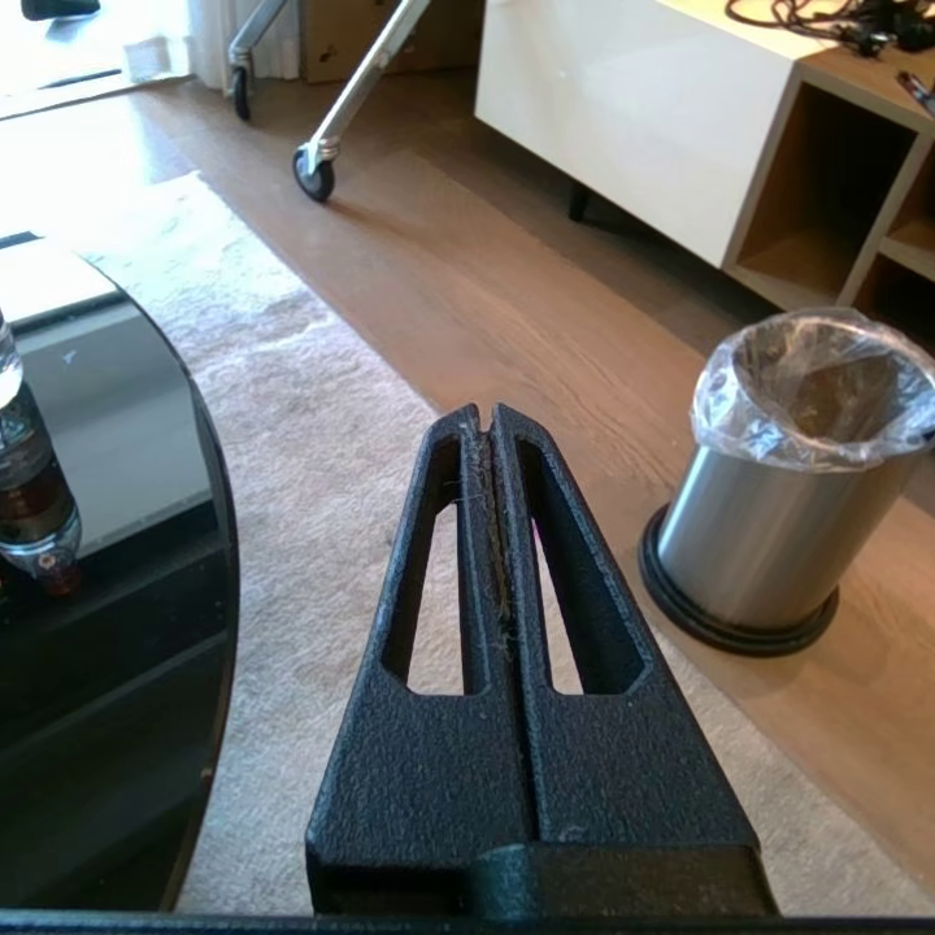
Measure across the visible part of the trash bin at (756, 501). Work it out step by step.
True span: about 38.0 cm
Opposite edges: (655, 600), (917, 347)
Span in pixels = sqrt((917 - 655)^2 + (600 - 347)^2) = 364 px
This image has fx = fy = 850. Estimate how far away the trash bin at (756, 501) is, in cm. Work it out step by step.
Distance = focal length * true span / span in pixels = 850 * 38.0 / 364 = 88.7 cm
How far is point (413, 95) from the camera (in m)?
1.906
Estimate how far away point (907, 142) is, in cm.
124.4
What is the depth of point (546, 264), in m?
1.477
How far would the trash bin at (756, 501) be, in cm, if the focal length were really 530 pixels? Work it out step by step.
Distance = focal length * true span / span in pixels = 530 * 38.0 / 364 = 55.3 cm
